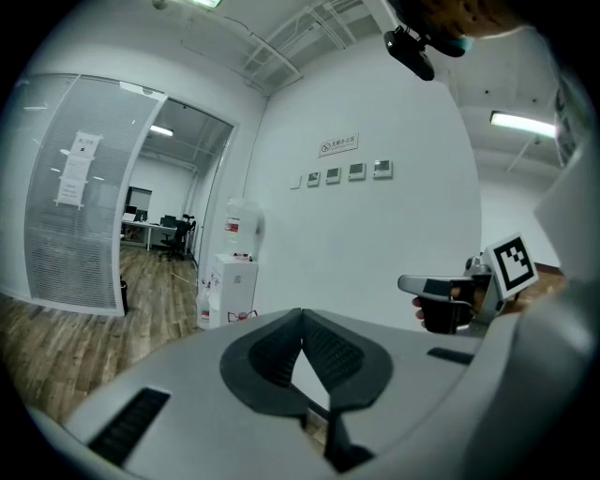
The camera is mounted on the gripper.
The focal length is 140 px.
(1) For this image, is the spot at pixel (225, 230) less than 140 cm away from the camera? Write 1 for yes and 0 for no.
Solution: 1
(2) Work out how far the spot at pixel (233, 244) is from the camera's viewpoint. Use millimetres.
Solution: Approximately 997 mm.
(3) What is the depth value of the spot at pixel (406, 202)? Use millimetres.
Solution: Estimated at 488 mm.
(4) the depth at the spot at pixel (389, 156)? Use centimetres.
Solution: 54.0 cm or so.
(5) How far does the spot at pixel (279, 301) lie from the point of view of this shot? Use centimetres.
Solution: 90.5 cm from the camera.
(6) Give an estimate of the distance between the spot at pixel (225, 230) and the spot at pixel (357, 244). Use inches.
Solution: Around 36.0 in.
